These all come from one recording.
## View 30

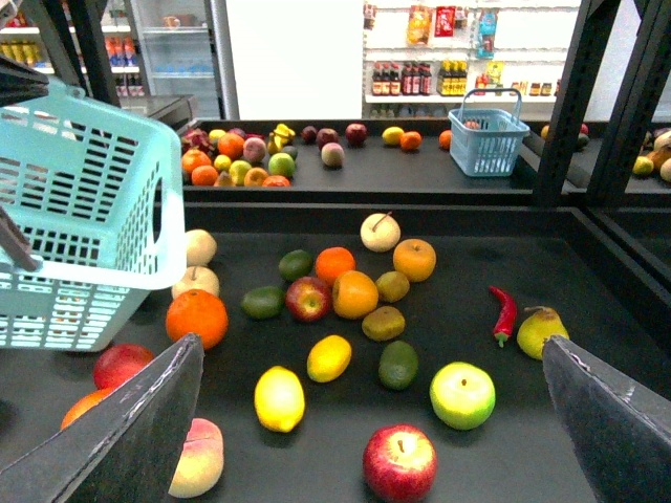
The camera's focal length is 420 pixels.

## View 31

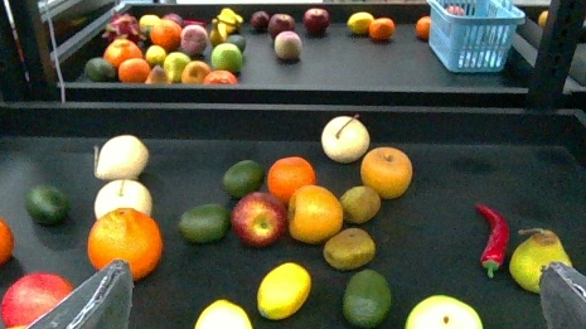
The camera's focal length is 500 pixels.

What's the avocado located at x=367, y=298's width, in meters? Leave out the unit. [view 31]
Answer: 0.057
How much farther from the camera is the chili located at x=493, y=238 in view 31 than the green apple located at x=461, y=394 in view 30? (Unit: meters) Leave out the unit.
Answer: 0.188
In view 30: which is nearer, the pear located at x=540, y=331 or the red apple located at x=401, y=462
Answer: red apple
